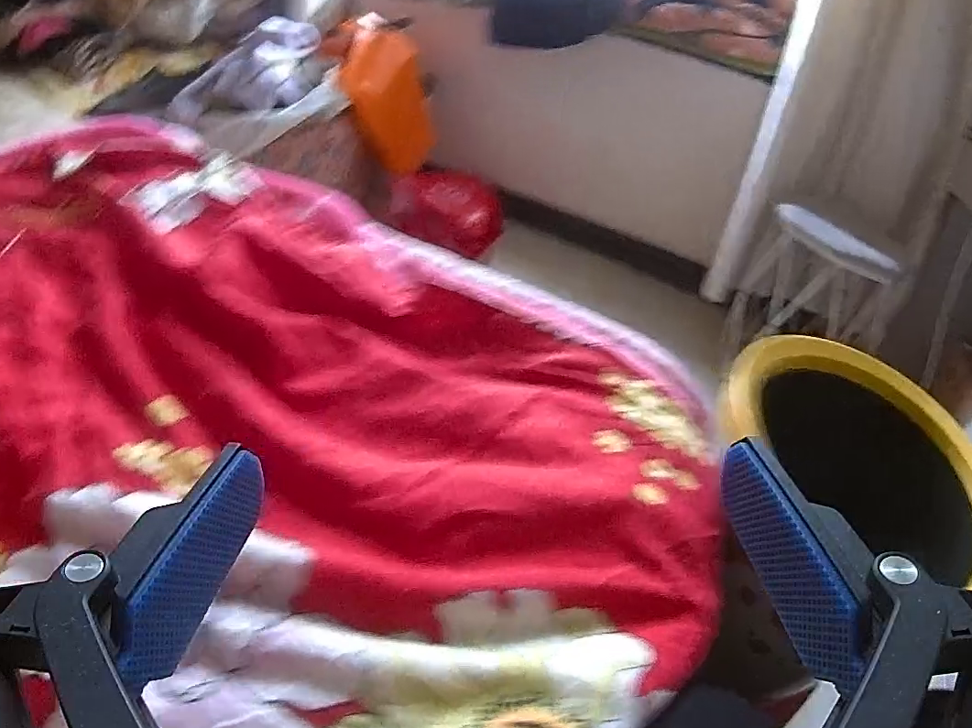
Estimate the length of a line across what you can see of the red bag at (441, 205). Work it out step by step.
True size ≈ 33.6 cm
Opposite edges: (392, 187), (502, 228)
Apparent size = √((502 - 392)² + (228 - 187)²) = 117 px
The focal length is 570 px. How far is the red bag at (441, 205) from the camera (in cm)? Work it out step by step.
Depth = focal length · true size / apparent size = 570 · 33.6 / 117 = 163.7 cm
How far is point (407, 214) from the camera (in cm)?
156.1
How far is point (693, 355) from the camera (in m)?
1.313
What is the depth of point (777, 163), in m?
1.121
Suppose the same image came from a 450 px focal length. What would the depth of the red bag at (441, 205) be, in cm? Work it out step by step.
Depth = focal length · true size / apparent size = 450 · 33.6 / 117 = 129.2 cm
